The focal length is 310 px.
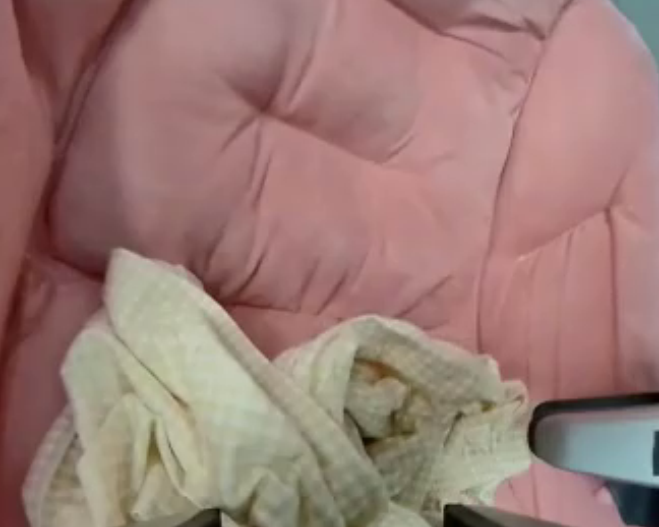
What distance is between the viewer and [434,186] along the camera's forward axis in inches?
11.61

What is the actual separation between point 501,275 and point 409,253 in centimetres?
10.6

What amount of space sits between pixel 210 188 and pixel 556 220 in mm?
317

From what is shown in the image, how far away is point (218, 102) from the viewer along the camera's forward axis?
0.675 ft

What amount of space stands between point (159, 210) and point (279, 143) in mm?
106

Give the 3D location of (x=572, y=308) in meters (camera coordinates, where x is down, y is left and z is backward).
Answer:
(0.028, -0.226, -0.245)

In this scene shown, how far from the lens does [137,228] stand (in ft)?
0.61

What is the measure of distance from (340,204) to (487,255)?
17.0 cm

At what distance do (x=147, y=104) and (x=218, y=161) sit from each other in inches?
2.33

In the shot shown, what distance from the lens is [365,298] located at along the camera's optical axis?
0.29 meters

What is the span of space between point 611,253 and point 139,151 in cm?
39.6

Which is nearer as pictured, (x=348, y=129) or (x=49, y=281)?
(x=49, y=281)

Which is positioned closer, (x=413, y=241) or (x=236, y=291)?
(x=236, y=291)

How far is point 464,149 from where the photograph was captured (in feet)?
0.97

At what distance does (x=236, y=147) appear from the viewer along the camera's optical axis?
0.22 m

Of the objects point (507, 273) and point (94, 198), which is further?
point (507, 273)

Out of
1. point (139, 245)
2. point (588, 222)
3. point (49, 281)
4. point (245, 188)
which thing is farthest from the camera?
point (588, 222)

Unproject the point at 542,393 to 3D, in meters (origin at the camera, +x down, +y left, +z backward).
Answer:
(0.109, -0.201, -0.234)

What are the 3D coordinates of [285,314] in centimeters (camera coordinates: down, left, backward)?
(4.4, 3.9, -27.0)

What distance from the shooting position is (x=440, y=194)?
0.973 ft

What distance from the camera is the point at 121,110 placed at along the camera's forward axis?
16.9 centimetres

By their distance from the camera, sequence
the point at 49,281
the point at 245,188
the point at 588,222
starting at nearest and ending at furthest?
1. the point at 49,281
2. the point at 245,188
3. the point at 588,222

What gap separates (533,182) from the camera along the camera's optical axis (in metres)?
0.30
